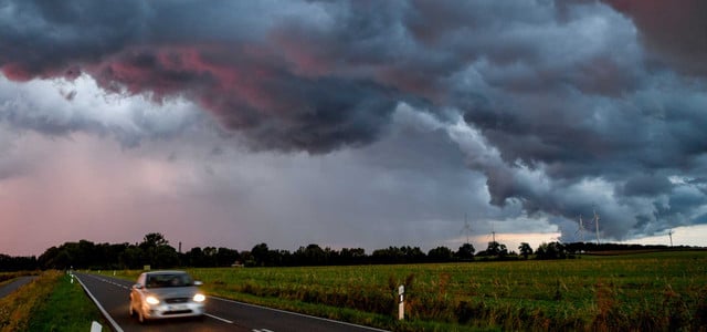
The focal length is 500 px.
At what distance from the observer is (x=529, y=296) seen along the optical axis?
89.8 ft

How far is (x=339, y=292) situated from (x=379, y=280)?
82.2ft

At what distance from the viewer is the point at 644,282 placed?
35312 millimetres

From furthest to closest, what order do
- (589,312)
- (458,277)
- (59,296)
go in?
(458,277) > (59,296) > (589,312)

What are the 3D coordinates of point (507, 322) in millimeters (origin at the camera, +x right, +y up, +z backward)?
(4416, -4479, -14406)

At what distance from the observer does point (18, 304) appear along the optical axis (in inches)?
939

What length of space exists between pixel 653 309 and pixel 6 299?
1311 inches

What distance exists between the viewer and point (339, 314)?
17.1 m

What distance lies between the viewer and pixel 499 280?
1658 inches

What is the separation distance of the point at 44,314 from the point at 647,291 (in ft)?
97.4

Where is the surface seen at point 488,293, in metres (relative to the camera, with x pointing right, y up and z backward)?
(7.83, -7.38, -29.08)

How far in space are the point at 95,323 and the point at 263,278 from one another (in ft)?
164

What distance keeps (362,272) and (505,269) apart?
1868 cm

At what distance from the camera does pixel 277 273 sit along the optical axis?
68500 mm

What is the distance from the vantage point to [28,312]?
19.1m

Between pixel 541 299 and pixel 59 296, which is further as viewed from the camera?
pixel 59 296

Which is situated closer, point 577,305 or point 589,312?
point 589,312

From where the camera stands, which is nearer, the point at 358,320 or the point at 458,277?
the point at 358,320

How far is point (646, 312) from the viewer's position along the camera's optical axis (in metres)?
12.5

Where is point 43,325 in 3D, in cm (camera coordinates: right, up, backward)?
(-1004, -517, -1630)

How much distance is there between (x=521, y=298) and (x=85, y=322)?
2037cm

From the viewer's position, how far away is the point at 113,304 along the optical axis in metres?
24.2

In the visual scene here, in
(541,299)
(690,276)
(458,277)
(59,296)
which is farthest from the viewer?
(458,277)
